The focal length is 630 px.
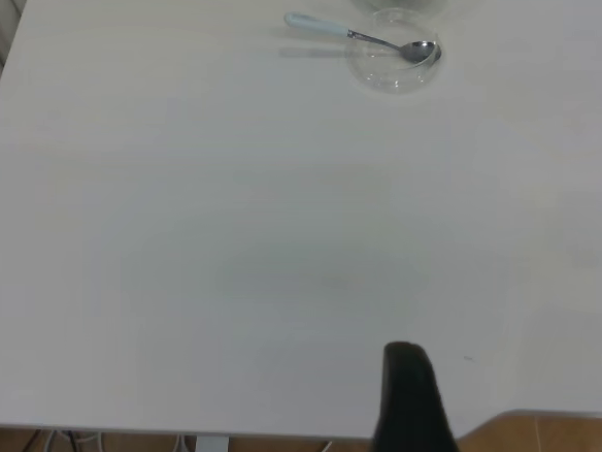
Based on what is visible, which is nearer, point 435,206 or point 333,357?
point 333,357

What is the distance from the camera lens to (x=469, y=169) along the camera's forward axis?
542 millimetres

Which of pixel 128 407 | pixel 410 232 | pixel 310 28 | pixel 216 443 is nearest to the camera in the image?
pixel 128 407

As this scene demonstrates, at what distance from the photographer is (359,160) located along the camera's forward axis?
54.8 centimetres

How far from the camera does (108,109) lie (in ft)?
1.89

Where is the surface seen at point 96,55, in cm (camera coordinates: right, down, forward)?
(-19.2, -16.0, 60.3)

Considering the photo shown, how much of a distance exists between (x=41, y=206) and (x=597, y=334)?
45.3cm

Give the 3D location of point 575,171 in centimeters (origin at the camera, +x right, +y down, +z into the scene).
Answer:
(23.3, -4.6, 53.9)

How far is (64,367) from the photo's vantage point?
0.47 meters

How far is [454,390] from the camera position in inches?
18.09

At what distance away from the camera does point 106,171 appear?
0.55m

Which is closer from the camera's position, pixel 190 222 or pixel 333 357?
pixel 333 357

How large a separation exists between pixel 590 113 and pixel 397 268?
0.23 m

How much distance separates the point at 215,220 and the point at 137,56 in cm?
19.2

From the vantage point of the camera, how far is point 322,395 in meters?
0.46

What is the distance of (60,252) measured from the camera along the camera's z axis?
513 mm

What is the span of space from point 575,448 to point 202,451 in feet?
2.47

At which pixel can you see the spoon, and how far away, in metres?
(352,34), 0.609 metres
